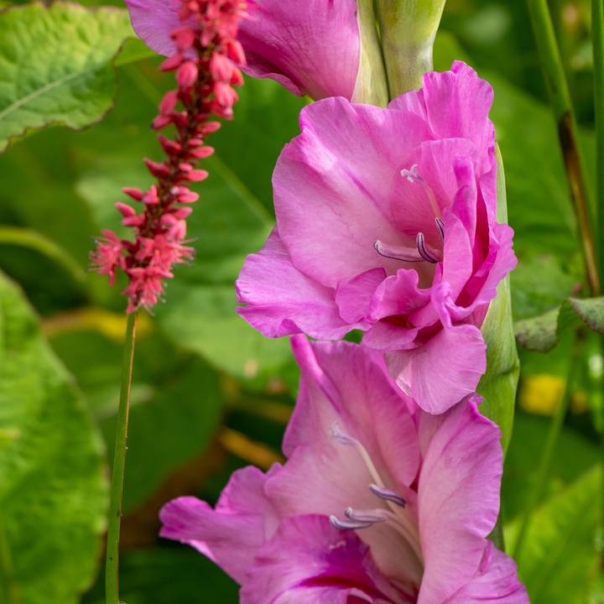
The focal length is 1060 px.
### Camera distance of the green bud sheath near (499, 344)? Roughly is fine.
I'd estimate 0.28 metres.

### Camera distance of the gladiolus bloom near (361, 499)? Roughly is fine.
I'd estimate 0.33 metres.

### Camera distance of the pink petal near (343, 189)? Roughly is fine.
I'd estimate 0.29 metres.

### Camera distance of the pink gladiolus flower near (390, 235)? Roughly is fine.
I'd estimate 0.30 metres.

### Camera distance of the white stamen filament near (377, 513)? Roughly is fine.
I'd estimate 0.31 metres.

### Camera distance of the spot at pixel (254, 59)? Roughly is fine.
I'd estimate 0.29 metres.

